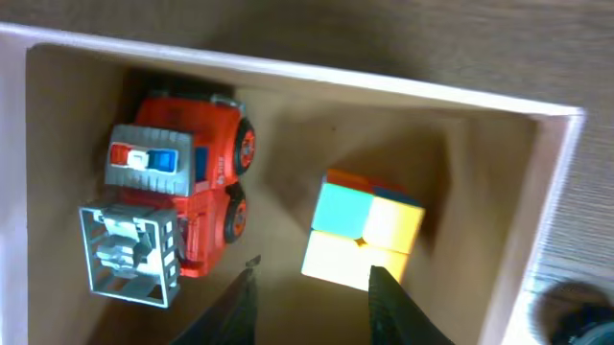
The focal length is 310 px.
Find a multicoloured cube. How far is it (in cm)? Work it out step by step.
Pixel: (367, 217)
Opposite edges: (313, 220), (411, 246)
Span in pixels = sqrt((411 - 313)^2 + (246 - 220)^2) = 101 px
Actual span: about 5.1 cm
Distance = focal length * actual span / span in pixels = 310 * 5.1 / 101 = 15.7 cm
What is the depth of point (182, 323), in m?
0.229
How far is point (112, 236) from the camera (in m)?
0.137
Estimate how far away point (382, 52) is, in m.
0.188
